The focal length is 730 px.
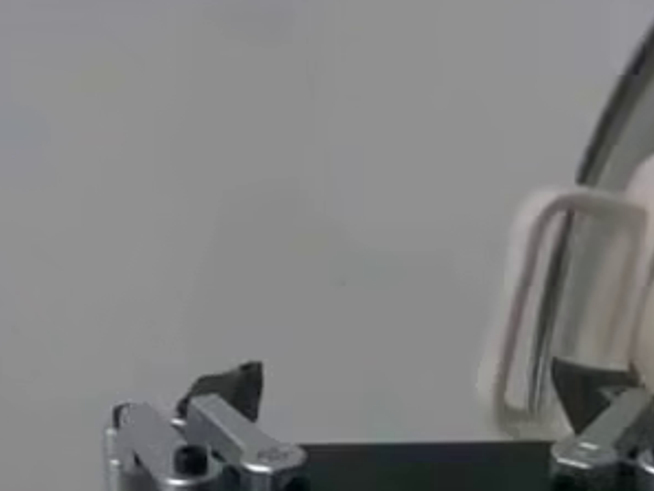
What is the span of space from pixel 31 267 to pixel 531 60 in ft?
1.38

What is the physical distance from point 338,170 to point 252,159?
0.217 ft

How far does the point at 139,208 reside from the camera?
1.861ft

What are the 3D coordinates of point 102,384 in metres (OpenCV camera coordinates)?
(-0.177, 0.109, 0.592)

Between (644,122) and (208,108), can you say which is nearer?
(644,122)

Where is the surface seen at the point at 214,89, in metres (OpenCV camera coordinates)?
(-0.084, -0.118, 0.548)

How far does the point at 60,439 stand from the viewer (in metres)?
0.60

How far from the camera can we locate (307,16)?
21.07 inches

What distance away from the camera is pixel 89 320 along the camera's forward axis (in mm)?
584

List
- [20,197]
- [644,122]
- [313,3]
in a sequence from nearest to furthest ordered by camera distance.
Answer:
[644,122]
[313,3]
[20,197]

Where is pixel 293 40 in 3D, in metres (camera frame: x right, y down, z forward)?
(-0.024, -0.154, 0.539)

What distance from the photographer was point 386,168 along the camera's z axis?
55.4 centimetres

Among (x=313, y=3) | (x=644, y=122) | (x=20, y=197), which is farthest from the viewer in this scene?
(x=20, y=197)

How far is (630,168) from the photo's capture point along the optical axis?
0.34 metres

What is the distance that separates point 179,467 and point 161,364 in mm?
440

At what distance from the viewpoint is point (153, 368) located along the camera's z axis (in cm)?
58.7

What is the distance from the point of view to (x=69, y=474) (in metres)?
0.60

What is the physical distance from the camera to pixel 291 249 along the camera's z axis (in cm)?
56.7

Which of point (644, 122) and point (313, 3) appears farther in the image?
point (313, 3)

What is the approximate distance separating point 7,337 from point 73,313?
57mm

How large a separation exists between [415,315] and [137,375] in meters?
0.23

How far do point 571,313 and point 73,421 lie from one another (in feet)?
1.37

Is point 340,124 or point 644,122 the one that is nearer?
point 644,122
